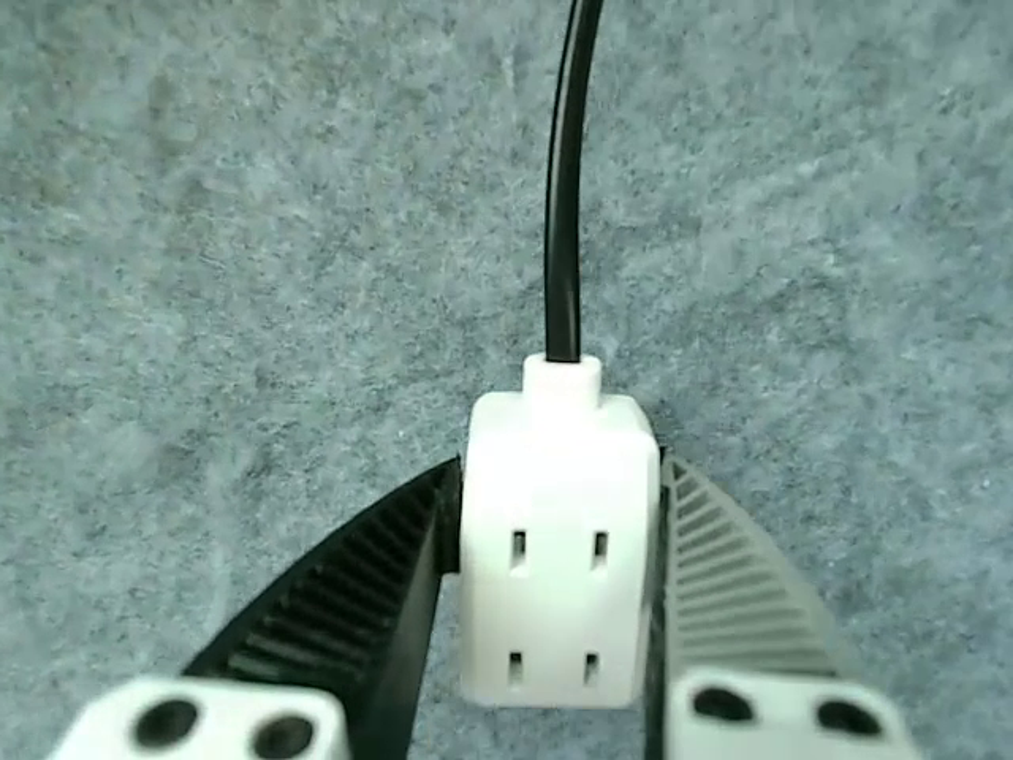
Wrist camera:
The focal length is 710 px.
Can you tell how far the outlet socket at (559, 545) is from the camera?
approximately 11.0 centimeters
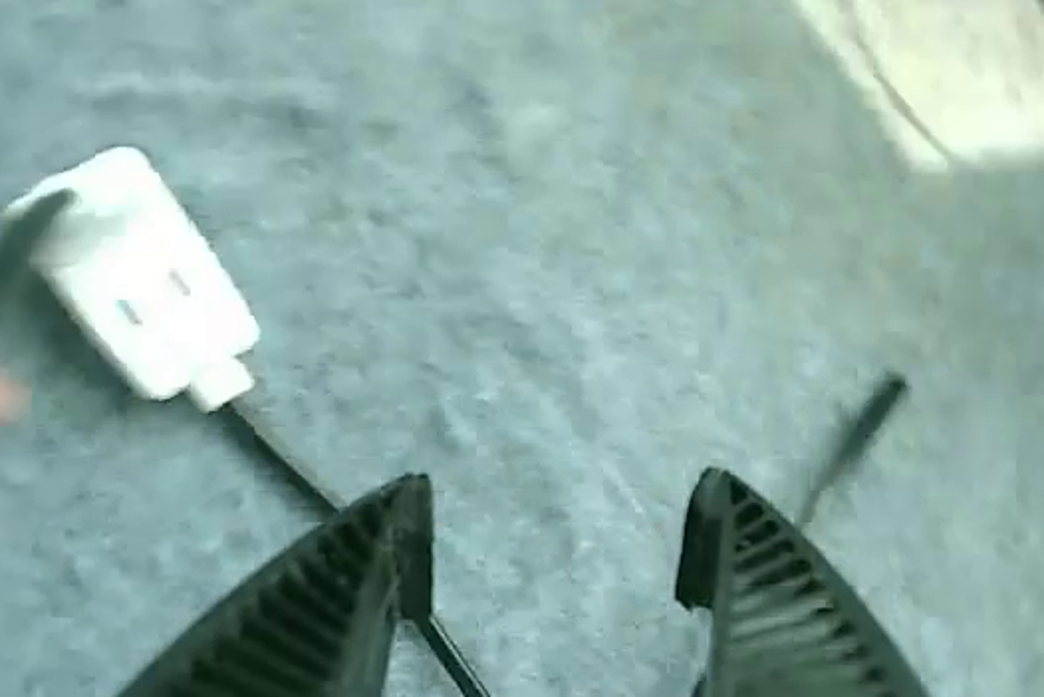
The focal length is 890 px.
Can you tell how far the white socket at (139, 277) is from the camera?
approximately 18.7 centimeters
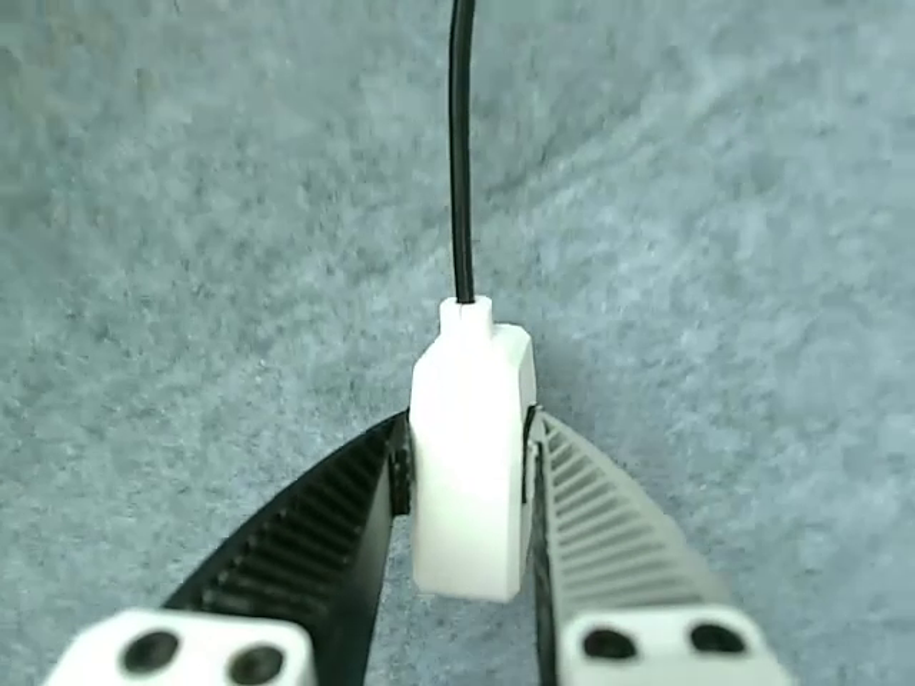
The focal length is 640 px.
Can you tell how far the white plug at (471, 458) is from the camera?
approximately 12.6 centimeters
